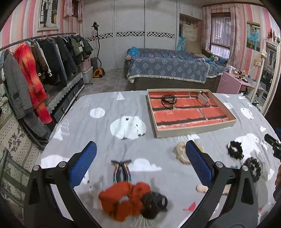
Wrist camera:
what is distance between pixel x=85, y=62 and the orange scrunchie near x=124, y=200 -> Just about 2884 mm.
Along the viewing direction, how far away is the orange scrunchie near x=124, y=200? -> 148 mm from the camera.
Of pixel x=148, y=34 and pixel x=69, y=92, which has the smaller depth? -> Pixel x=69, y=92 is closest.
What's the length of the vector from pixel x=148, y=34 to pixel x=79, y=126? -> My estimate is 3457 mm.
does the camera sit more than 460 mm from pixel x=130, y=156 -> No
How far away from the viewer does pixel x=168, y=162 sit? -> I'd estimate 238 mm.
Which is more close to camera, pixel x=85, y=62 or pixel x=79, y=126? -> Pixel x=79, y=126, by the look of it.
